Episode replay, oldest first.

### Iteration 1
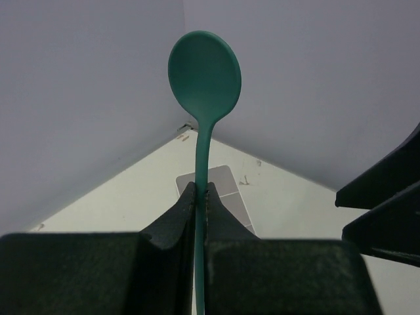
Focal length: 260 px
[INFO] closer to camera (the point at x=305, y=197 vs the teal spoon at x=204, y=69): the teal spoon at x=204, y=69

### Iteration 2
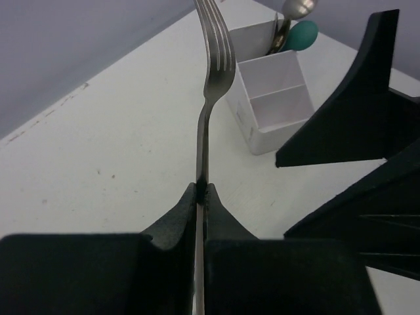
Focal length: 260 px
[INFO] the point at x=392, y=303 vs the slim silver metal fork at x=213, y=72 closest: the slim silver metal fork at x=213, y=72
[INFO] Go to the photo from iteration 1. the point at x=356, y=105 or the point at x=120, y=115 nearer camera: the point at x=356, y=105

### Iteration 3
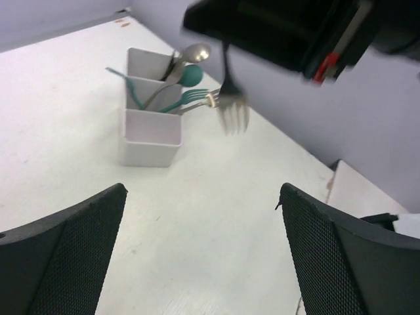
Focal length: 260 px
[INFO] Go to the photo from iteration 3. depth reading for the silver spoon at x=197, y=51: 0.441 metres

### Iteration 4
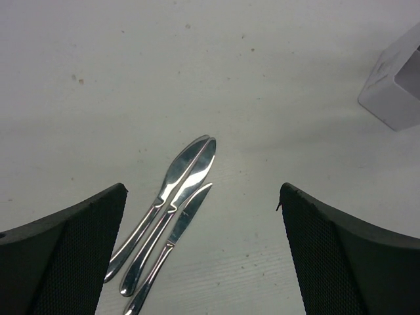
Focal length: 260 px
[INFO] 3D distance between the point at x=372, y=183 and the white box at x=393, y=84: 0.149 metres

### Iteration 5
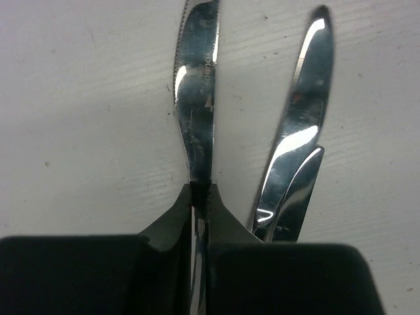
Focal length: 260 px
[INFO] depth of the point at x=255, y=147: 0.141 metres
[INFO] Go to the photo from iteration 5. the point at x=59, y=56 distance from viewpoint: 0.133 metres
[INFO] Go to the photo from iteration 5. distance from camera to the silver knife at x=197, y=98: 0.136 metres

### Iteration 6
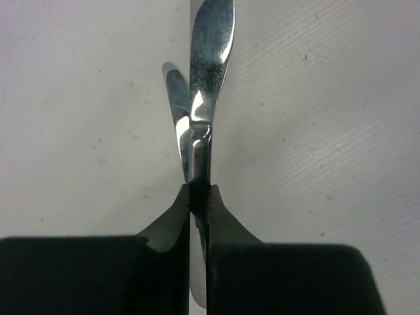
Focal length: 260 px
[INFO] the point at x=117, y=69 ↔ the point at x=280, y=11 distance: 0.126 metres
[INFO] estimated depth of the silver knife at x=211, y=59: 0.136 metres
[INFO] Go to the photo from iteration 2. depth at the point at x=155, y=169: 0.417 metres
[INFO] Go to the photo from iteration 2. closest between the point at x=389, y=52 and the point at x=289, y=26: the point at x=389, y=52
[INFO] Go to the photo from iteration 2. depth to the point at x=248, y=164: 0.419 metres
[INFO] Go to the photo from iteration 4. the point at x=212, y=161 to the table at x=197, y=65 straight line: 0.149 metres
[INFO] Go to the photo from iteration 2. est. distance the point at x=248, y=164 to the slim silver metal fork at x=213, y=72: 0.307 metres
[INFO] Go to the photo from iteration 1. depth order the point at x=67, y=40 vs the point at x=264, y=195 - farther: the point at x=264, y=195
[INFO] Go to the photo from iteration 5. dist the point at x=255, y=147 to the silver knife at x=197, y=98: 0.041 metres
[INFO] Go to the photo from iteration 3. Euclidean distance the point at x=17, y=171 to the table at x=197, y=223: 0.283 metres
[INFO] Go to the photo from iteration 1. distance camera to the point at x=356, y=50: 0.455 metres
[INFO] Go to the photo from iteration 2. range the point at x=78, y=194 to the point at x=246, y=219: 0.263 metres
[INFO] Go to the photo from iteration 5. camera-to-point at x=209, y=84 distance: 0.134 metres
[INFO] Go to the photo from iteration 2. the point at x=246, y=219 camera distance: 0.377 metres
